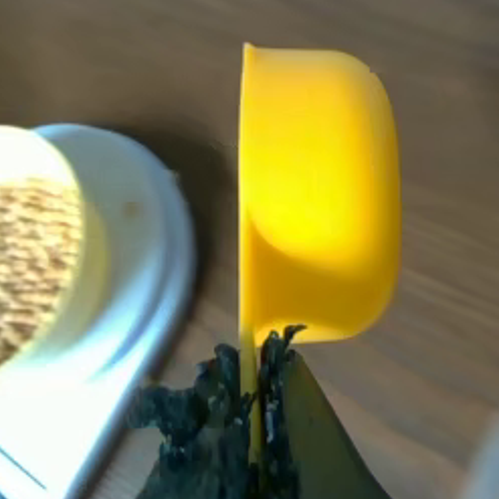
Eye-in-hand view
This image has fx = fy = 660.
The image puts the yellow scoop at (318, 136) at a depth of one hundred sixteen millimetres.
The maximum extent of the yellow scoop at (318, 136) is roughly fifty-five millimetres.
